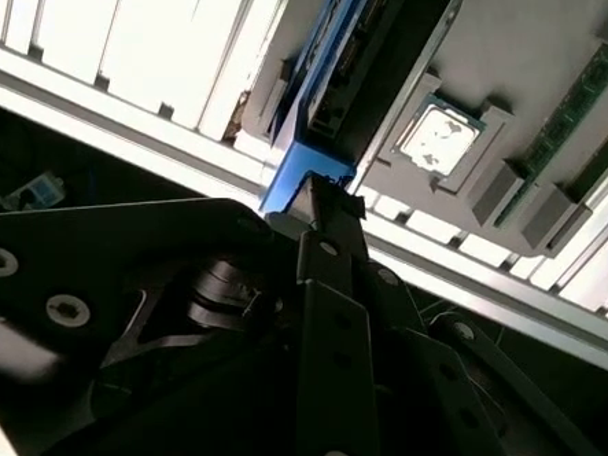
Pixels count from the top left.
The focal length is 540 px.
> What is the distance between the camera and the spot at 380,180?
32.5 centimetres
> How much distance lies between the disk at pixel 383,47 and the spot at 161,217, point to point?
8.2 centimetres
> Give the depth of the spot at 161,217 relative to the camera.
10.2 centimetres
> Is the spot at 40,227 more in the foreground than the disk at pixel 383,47?
Yes
> How much distance separates the camera from the spot at 261,142?
32.4 centimetres
> Find the distance between the spot at 293,335 and the camera.
9.0 centimetres
